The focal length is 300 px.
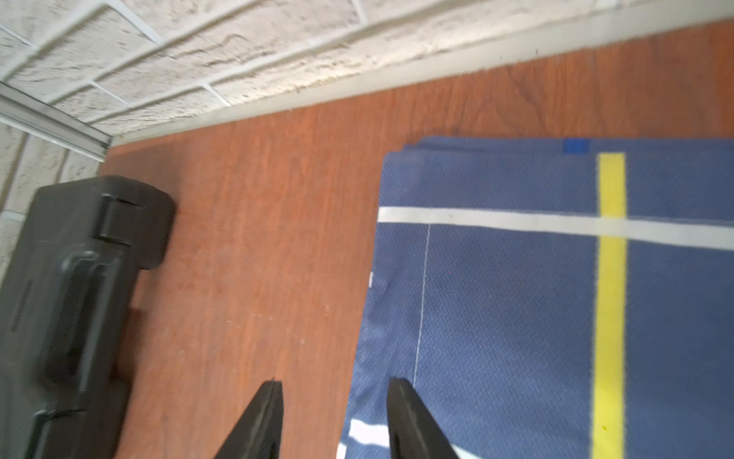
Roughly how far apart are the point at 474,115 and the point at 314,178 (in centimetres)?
11.5

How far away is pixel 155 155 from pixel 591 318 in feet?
1.384

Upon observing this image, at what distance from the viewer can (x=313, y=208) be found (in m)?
0.216

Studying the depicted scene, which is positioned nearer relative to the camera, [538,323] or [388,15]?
[538,323]

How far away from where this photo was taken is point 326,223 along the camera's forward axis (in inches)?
8.20

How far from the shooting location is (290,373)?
188 millimetres

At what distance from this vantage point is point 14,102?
34.3cm

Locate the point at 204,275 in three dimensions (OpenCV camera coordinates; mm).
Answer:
(-142, 37, 248)

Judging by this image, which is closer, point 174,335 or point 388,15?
point 388,15

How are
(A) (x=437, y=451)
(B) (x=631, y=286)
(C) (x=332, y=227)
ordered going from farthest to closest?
(C) (x=332, y=227)
(B) (x=631, y=286)
(A) (x=437, y=451)

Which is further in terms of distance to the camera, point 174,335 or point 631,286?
point 174,335

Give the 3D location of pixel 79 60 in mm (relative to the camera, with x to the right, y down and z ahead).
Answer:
(-294, -161, 279)

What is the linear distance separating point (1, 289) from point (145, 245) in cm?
17.9

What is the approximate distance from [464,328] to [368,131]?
13.6cm

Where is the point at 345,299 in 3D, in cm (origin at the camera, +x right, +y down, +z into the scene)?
(-1.4, 4.1, 18.7)

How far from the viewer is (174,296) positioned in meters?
0.257

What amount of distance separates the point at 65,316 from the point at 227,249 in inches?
5.92

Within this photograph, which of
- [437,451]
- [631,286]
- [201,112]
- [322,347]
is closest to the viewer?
[437,451]

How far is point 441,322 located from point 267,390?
10.0cm

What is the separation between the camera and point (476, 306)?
154 millimetres

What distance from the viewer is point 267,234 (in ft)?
0.753

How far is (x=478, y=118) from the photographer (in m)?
0.184

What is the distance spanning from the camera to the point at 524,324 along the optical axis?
14.4cm
